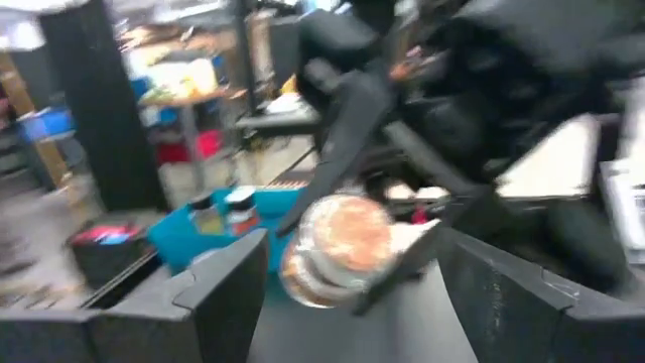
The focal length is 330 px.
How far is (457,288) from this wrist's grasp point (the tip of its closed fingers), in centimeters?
3.4

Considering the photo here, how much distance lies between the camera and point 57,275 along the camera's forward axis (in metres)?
2.21

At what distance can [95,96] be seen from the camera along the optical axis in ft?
8.21

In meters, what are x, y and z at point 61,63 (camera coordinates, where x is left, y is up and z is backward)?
(2.020, 0.932, -2.477)

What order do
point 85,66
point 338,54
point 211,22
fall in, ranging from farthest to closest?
1. point 211,22
2. point 85,66
3. point 338,54

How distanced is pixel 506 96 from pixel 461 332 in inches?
11.96

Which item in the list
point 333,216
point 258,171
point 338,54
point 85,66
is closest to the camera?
point 333,216

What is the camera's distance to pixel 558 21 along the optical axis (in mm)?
114

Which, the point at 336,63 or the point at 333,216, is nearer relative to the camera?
the point at 333,216

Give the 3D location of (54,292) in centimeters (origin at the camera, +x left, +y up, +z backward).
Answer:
(169.5, -67.8, -202.4)

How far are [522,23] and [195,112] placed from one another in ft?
11.78

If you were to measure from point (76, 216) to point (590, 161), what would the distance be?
3.93 metres

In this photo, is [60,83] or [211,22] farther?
[211,22]

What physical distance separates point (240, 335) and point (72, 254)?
2300 millimetres

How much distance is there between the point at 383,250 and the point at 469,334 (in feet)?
0.15

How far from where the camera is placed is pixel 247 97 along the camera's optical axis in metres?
1.07

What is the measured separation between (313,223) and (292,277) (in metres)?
0.03

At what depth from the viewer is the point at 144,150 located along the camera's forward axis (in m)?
2.53

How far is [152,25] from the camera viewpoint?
13.955 feet

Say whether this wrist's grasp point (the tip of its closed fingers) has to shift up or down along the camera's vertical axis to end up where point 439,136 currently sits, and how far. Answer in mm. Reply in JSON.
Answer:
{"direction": "up", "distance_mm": 43}

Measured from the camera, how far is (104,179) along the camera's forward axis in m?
2.92

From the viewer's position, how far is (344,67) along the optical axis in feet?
0.57

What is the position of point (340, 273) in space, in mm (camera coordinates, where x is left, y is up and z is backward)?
(-6, -34, -124)

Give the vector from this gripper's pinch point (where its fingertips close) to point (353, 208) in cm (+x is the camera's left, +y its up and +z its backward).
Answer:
(-0.1, 1.0, -2.1)

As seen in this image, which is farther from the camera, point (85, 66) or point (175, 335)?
point (85, 66)

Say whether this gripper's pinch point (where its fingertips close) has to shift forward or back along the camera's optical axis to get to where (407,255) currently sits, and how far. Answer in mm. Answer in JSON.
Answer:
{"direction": "forward", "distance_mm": 30}

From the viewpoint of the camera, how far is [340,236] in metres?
0.12
